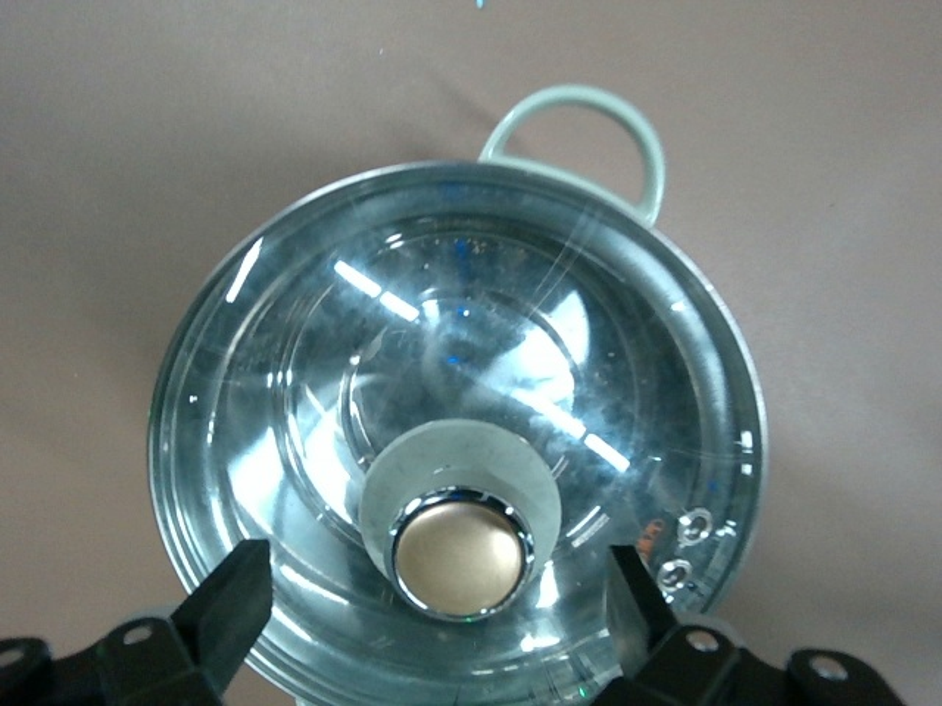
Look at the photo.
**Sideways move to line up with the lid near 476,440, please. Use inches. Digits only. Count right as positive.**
0.4

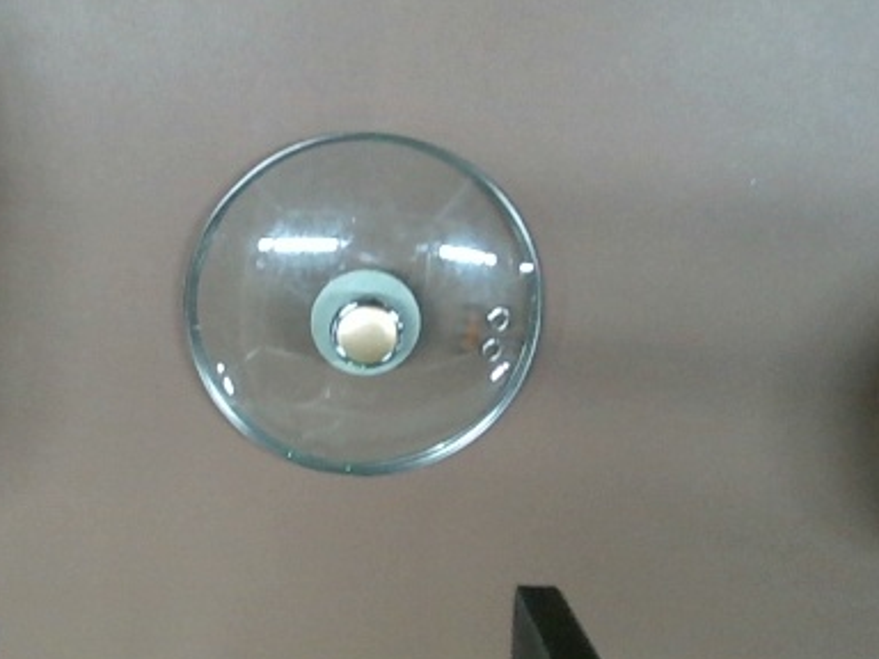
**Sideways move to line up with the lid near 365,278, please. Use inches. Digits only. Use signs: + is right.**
1.8

